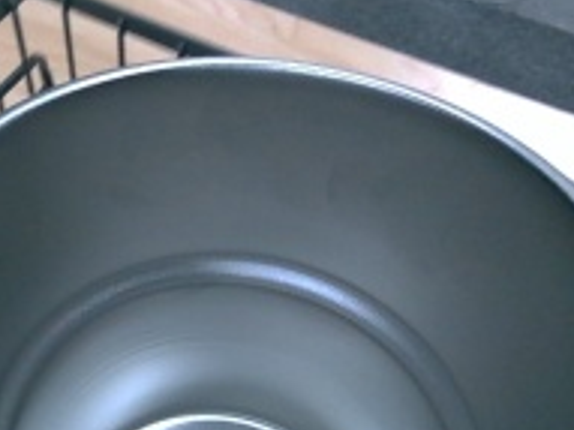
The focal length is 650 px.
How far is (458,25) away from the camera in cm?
153.5

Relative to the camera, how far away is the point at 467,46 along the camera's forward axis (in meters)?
1.493

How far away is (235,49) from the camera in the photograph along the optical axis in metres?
0.390

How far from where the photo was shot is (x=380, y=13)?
1524 millimetres

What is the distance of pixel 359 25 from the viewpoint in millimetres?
1486

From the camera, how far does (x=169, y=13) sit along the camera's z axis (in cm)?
40.5

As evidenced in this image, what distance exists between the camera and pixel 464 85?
402 millimetres

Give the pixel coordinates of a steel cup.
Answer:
(271, 326)

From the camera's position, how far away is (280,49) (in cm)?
39.9
